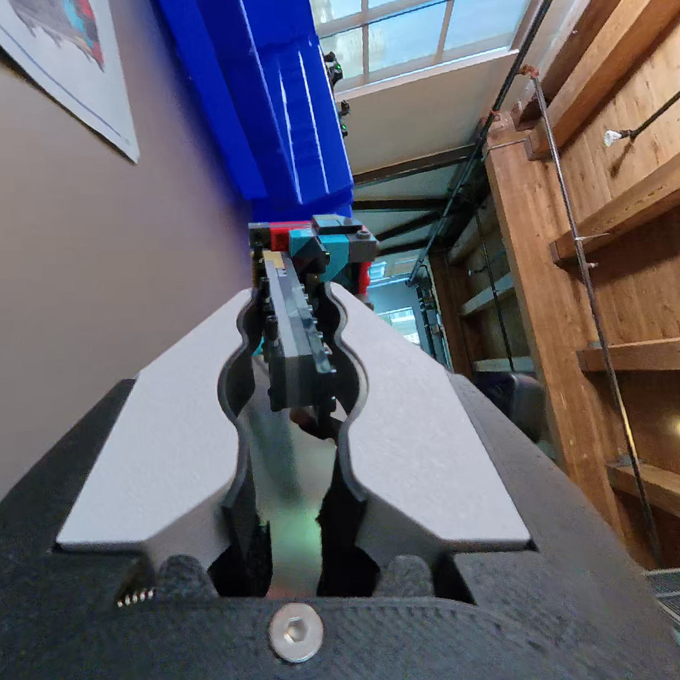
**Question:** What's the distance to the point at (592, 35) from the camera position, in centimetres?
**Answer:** Roughly 395.9 centimetres.

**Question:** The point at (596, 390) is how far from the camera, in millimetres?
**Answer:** 4987 millimetres.

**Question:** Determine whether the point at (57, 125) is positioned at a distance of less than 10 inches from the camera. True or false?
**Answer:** true

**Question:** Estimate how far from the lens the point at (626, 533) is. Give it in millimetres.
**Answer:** About 4739 millimetres.

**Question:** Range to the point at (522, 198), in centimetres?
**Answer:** Close to 524.6 centimetres.

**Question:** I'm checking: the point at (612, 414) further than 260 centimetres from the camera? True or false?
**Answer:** true

